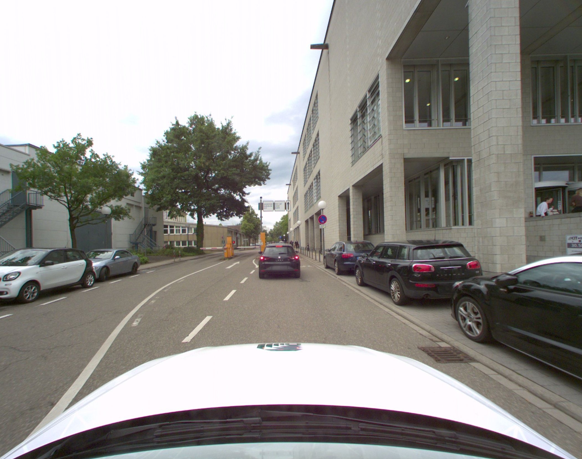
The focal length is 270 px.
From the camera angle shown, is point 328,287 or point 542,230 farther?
point 542,230

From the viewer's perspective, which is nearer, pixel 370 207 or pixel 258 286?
pixel 258 286

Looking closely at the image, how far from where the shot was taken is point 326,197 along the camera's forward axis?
25397 millimetres

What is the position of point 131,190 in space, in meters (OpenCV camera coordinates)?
(-11.80, -2.82, 19.37)

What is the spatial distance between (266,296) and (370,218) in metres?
17.1

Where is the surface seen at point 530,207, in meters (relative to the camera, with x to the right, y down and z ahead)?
(10.05, -0.88, 12.05)

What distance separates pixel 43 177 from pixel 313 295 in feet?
51.4

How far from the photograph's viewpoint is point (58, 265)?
327 inches

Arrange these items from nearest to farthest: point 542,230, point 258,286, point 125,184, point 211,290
point 211,290 → point 258,286 → point 542,230 → point 125,184

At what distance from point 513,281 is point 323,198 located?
24.4 m

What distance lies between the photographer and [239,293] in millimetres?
7993

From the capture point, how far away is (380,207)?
20809mm

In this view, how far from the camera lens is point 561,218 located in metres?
10.5

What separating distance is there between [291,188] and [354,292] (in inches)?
2646

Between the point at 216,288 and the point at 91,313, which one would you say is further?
the point at 216,288

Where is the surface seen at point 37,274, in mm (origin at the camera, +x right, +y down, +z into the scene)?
(-7505, 1319, 7490)

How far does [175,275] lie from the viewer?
12885 mm

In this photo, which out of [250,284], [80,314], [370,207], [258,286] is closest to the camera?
[80,314]

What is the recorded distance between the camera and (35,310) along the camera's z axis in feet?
20.5

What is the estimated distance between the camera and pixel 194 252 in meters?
34.3

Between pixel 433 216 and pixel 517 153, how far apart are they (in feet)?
26.6

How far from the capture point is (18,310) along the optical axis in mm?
6422

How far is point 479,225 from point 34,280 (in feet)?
39.9
